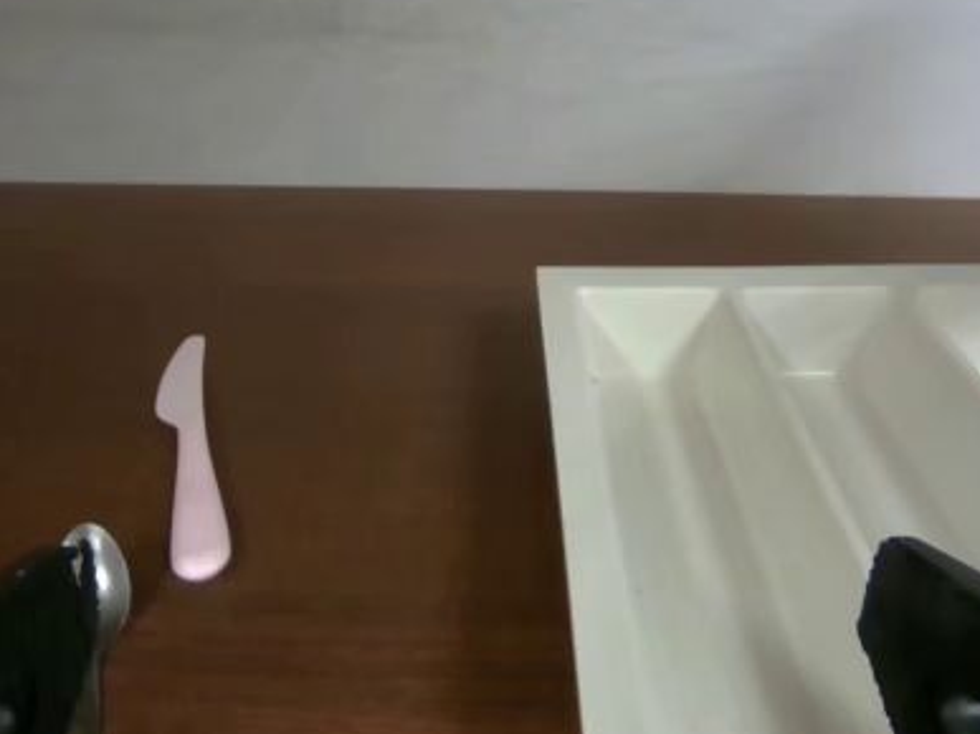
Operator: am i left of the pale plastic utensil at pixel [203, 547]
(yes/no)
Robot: no
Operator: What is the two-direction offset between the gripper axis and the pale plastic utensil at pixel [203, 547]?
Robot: 10.5 centimetres left; 14.7 centimetres down
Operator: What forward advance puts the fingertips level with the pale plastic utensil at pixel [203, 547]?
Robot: 16.4 centimetres
